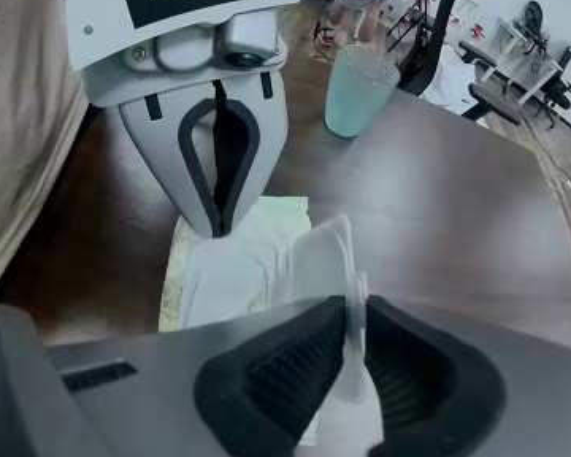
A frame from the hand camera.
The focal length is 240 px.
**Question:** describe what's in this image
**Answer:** A wrist-camera view shows a gripper holding a whitish translucent item over a dark brown table, with a second grey gripper, a pale patterned sheet and a teal cup nearby, and office chairs in the background.

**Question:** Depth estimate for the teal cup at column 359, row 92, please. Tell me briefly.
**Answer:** The depth is 8.8 inches.

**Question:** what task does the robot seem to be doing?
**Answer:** Handling a thin, whitish translucent item

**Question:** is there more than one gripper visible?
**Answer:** Yes, a second grey gripper is visible at the upper left.

